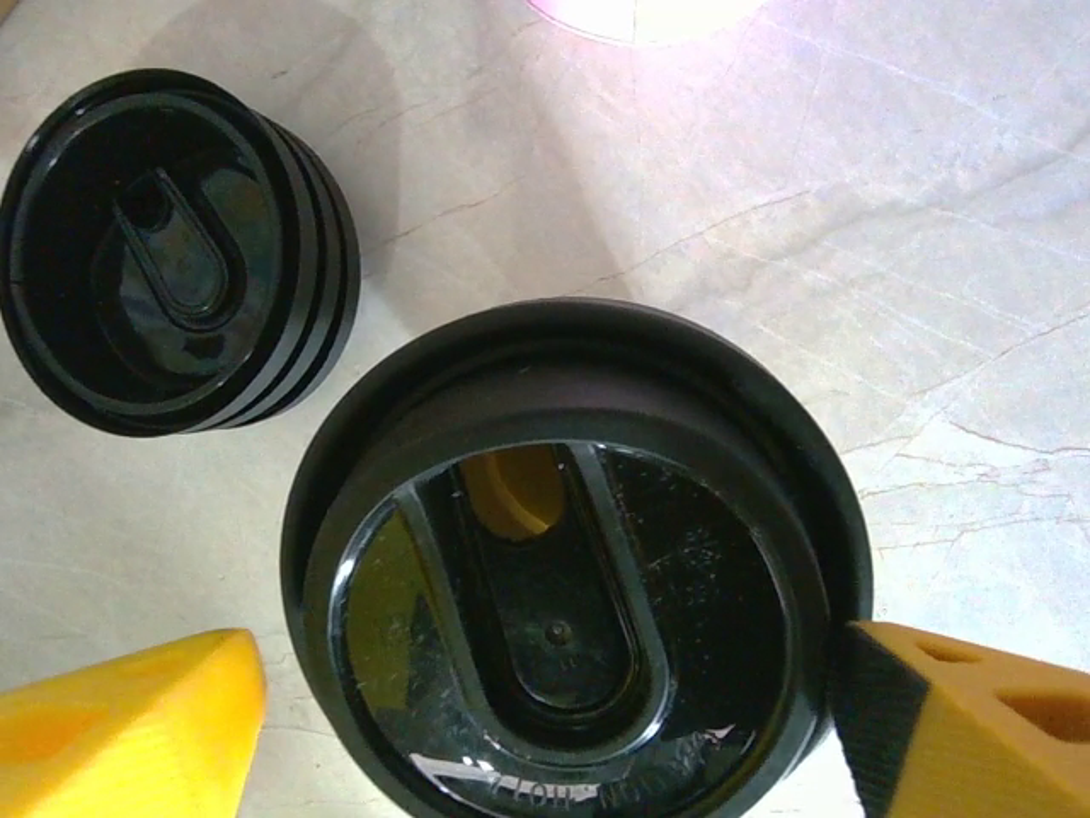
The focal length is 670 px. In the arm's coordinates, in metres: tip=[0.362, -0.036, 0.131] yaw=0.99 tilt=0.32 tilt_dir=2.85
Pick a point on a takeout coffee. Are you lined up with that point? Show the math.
Takeout coffee: pixel (562, 614)
Spot straight below the gripper: (548, 657)
Gap right in the picture ≈ 0.001 m
Gap up in the picture ≈ 0.007 m
Picture right, in the arm's axes = (cos(yaw), sin(yaw)) = (cos(0.99), sin(0.99)) = (0.549, 0.836)
Picture up, in the arm's axes = (-sin(yaw), cos(yaw)) = (-0.836, 0.549)
Move = gap right × picture right + gap up × picture up = 0.001 × (0.549, 0.836) + 0.007 × (-0.836, 0.549) = (-0.005, 0.005) m
Goal = tip + move = (0.362, -0.036) + (-0.005, 0.005) = (0.357, -0.031) m
Distance to move = √((-0.005)² + 0.005²) = 0.007 m
Lined up (within 0.02 m)? 0.007 < 0.02, so yes
